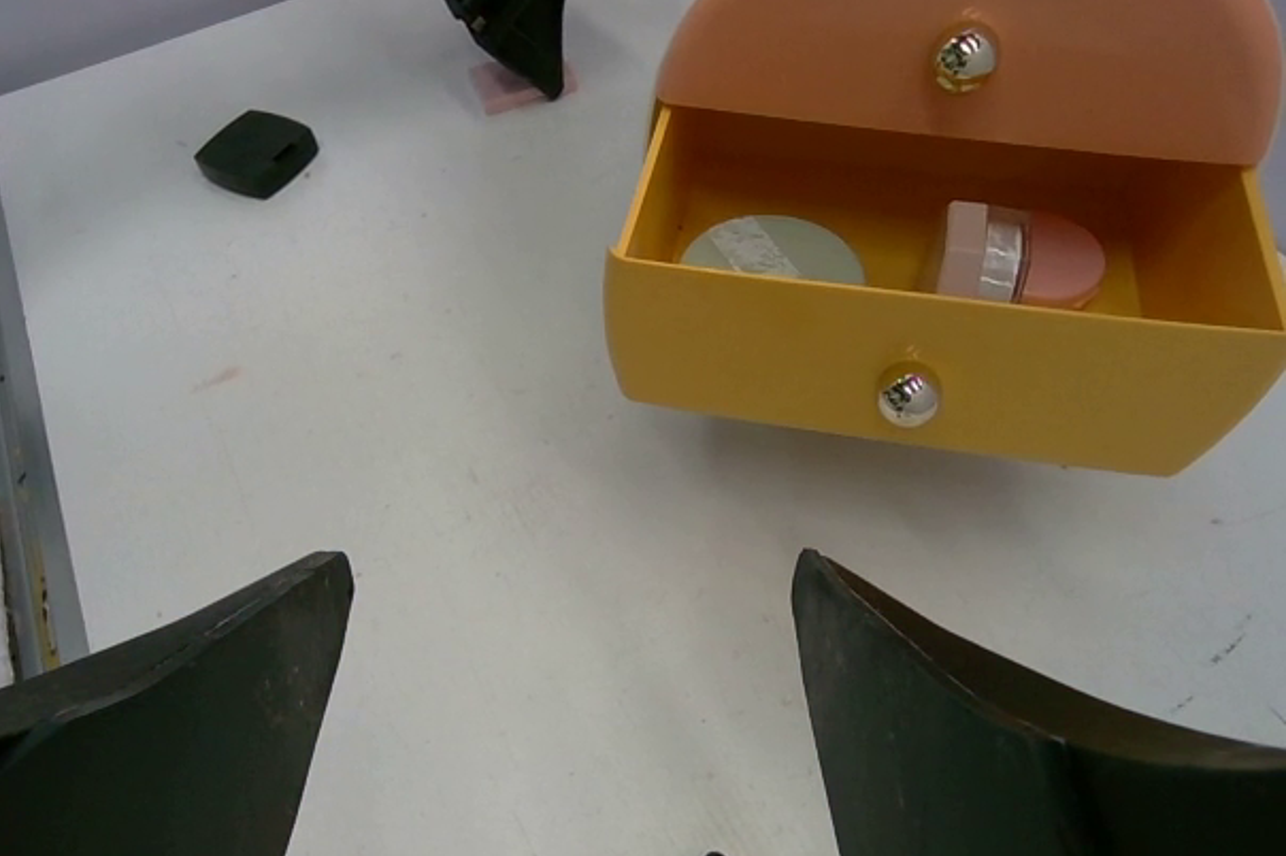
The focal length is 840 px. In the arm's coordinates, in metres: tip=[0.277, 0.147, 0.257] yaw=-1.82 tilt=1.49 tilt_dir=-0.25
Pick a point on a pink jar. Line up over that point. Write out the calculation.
Pink jar: at (1020, 252)
Going straight down, the gripper lands at: (616, 850)
Gap right in the image ≈ 0.150 m
Gap up in the image ≈ 0.164 m
Image right, in the arm's axes = (cos(yaw), sin(yaw)) = (cos(-1.82), sin(-1.82)) = (-0.247, -0.969)
Image up, in the arm's axes = (-sin(yaw), cos(yaw)) = (0.969, -0.247)
Move = gap right · image right + gap up · image up = 0.150 · (-0.247, -0.969) + 0.164 · (0.969, -0.247) = (0.122, -0.186) m
Target = tip + move = (0.277, 0.147) + (0.122, -0.186) = (0.399, -0.039) m
Length of the move = √(0.122² + (-0.186)²) = 0.222 m
Lined up to begin with (within 0.02 m)? 0.222 ≥ 0.02, so no
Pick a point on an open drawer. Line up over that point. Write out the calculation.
Open drawer: at (946, 397)
Going straight down, the gripper lands at: (616, 850)
Gap right in the image ≈ 0.125 m
Gap up in the image ≈ 0.127 m
Image right, in the arm's axes = (cos(yaw), sin(yaw)) = (cos(-1.82), sin(-1.82)) = (-0.247, -0.969)
Image up, in the arm's axes = (-sin(yaw), cos(yaw)) = (0.969, -0.247)
Move = gap right · image right + gap up · image up = 0.125 · (-0.247, -0.969) + 0.127 · (0.969, -0.247) = (0.092, -0.152) m
Target = tip + move = (0.277, 0.147) + (0.092, -0.152) = (0.369, -0.005) m
Length of the move = √(0.092² + (-0.152)²) = 0.178 m
Lined up to begin with (within 0.02 m)? 0.178 ≥ 0.02, so no
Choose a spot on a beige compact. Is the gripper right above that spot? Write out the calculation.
Beige compact: at (771, 248)
Going straight down, the gripper lands at: (616, 850)
Gap right in the image ≈ 0.069 m
Gap up in the image ≈ 0.199 m
Image right, in the arm's axes = (cos(yaw), sin(yaw)) = (cos(-1.82), sin(-1.82)) = (-0.247, -0.969)
Image up, in the arm's axes = (-sin(yaw), cos(yaw)) = (0.969, -0.247)
Move = gap right · image right + gap up · image up = 0.069 · (-0.247, -0.969) + 0.199 · (0.969, -0.247) = (0.176, -0.116) m
Target = tip + move = (0.277, 0.147) + (0.176, -0.116) = (0.453, 0.031) m
Length of the move = √(0.176² + (-0.116)²) = 0.211 m
Lined up (within 0.02 m)? 0.211 ≥ 0.02, so no
